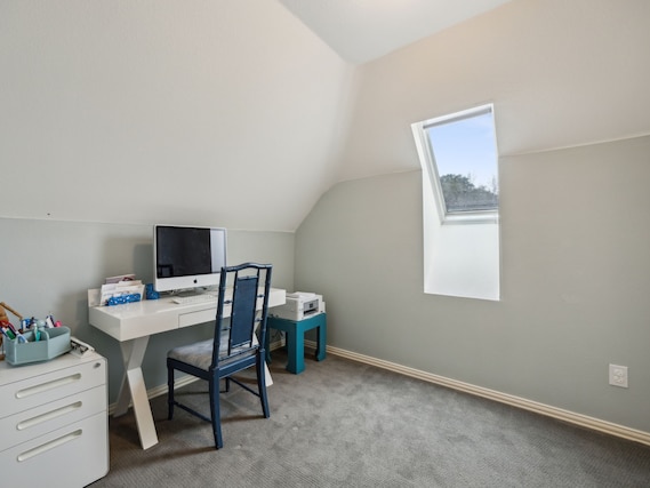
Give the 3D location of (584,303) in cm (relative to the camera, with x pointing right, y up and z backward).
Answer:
(166, -38, -205)

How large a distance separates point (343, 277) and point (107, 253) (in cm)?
198

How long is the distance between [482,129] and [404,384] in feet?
6.89

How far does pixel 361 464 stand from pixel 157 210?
2073 mm

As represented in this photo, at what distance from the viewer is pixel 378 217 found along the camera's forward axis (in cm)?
295

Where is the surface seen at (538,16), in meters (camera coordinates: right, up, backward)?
(1.08, 1.15, -1.62)

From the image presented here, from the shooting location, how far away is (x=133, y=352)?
1842 mm

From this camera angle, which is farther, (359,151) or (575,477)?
(359,151)

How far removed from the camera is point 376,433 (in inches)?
75.9

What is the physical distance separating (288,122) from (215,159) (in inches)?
22.8

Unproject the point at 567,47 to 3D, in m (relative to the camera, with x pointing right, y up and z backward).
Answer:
(1.27, 1.03, -1.67)

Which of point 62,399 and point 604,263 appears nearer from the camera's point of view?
point 62,399

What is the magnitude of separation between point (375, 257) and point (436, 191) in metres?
0.82

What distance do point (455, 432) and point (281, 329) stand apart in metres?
1.55

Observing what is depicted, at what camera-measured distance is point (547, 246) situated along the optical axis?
2157 millimetres

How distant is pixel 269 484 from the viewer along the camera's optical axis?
1514mm

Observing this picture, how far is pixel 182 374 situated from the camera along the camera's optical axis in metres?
2.50

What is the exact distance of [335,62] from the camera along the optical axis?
2.07 metres

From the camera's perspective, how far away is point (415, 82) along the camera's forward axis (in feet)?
7.02

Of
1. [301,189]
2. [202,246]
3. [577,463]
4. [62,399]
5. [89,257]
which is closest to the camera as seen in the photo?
[62,399]

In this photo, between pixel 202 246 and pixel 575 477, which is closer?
pixel 575 477

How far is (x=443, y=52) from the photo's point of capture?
191cm

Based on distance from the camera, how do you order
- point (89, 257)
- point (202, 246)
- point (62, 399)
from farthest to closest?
point (202, 246) > point (89, 257) > point (62, 399)
